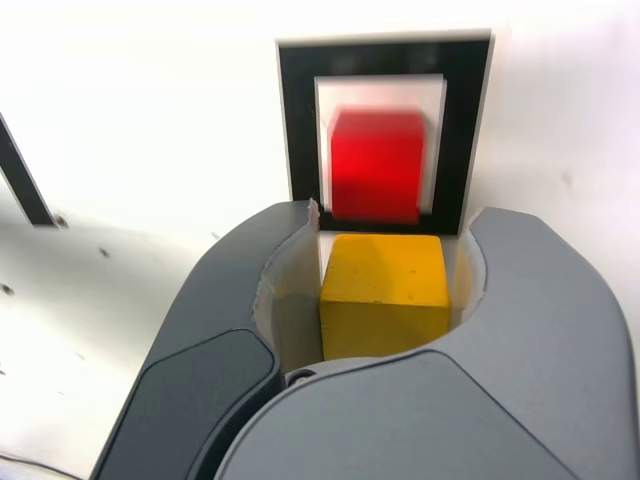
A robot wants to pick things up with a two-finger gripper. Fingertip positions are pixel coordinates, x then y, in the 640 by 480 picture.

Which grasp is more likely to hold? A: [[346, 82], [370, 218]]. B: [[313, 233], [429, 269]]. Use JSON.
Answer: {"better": "A", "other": "misses"}

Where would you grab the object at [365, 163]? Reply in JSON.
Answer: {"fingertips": [[315, 154], [441, 158]]}

